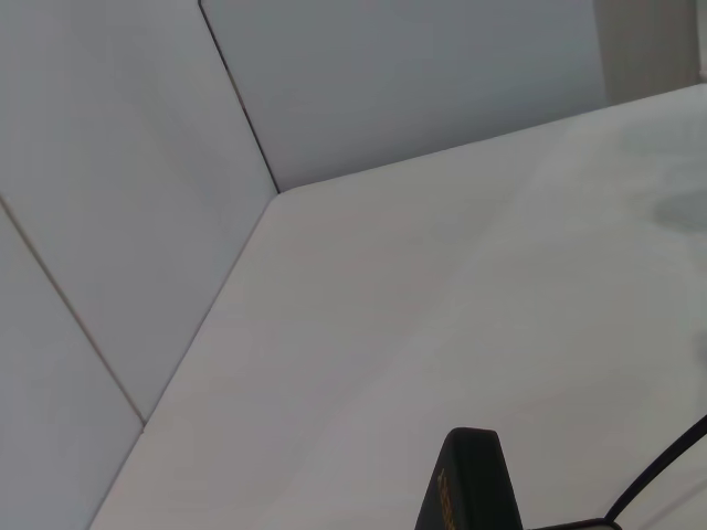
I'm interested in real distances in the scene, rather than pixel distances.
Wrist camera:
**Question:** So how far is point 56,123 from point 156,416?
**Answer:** 21.7cm

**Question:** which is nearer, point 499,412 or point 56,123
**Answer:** Point 499,412

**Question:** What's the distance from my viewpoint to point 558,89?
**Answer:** 72.5cm

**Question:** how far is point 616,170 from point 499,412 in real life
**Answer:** 29.8cm

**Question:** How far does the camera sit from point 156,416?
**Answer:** 49.5cm

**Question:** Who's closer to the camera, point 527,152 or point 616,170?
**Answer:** Point 616,170

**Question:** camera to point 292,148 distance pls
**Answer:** 78.5cm

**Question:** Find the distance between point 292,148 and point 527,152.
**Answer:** 26.8cm

